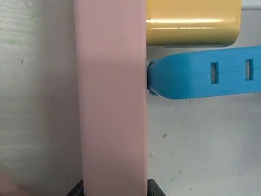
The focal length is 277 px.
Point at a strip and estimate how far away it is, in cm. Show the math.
Location: (112, 93)
Edge pixels: (80, 135), (146, 134)
Size in the image = sqrt((146 - 80)^2 + (135 - 134)^2) = 66 px
Actual size: about 2.6 cm
Distance from the camera = focal length * actual size / size in the image = 277 * 2.6 / 66 = 10.9 cm
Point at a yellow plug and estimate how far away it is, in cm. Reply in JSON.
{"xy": [194, 4], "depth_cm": 11.2}
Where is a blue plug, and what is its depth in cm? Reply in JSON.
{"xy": [222, 71], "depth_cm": 9.6}
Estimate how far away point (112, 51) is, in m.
0.103
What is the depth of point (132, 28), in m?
0.102
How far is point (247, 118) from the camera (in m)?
0.227
